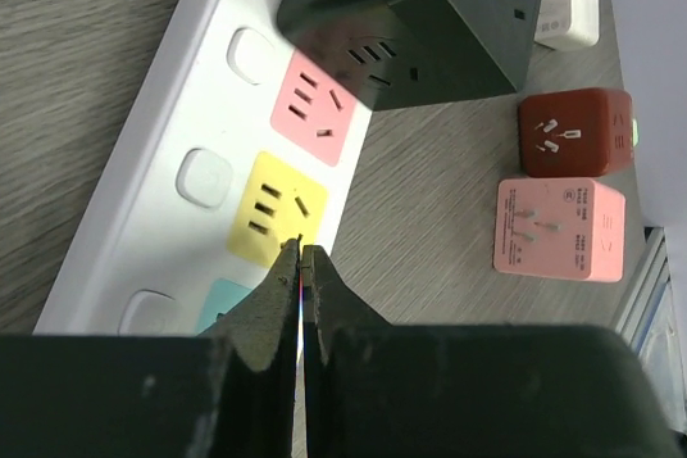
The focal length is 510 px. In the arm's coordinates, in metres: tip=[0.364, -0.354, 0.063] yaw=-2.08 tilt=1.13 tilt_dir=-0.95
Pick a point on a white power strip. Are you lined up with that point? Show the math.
White power strip: at (169, 249)
Spot straight below the gripper: (218, 248)
Offset right in the image ~ -0.039 m
Offset up in the image ~ 0.001 m
Image right, in the arm's axes = (cos(yaw), sin(yaw)) = (cos(-2.08), sin(-2.08)) = (-0.487, -0.873)
Image up, in the arm's axes = (-sin(yaw), cos(yaw)) = (0.873, -0.487)
Move = offset right * image right + offset up * image up = -0.039 * (-0.487, -0.873) + 0.001 * (0.873, -0.487) = (0.020, 0.034) m
Target = tip + move = (0.364, -0.354) + (0.020, 0.034) = (0.384, -0.320) m
Distance to move = sqrt(0.020**2 + 0.034**2) = 0.039 m
Lined up (within 0.02 m)? 0.039 >= 0.02, so no
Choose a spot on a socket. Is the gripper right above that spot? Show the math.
Socket: at (281, 208)
Spot straight below the gripper: (218, 248)
Offset right in the image ~ 0.004 m
Offset up in the image ~ 0.014 m
Image right, in the arm's axes = (cos(yaw), sin(yaw)) = (cos(-2.08), sin(-2.08)) = (-0.487, -0.873)
Image up, in the arm's axes = (-sin(yaw), cos(yaw)) = (0.873, -0.487)
Move = offset right * image right + offset up * image up = 0.004 * (-0.487, -0.873) + 0.014 * (0.873, -0.487) = (0.010, -0.010) m
Target = tip + move = (0.364, -0.354) + (0.010, -0.010) = (0.374, -0.364) m
Distance to move = sqrt(0.010**2 + (-0.010)**2) = 0.014 m
Lined up (within 0.02 m)? 0.014 < 0.02, so yes
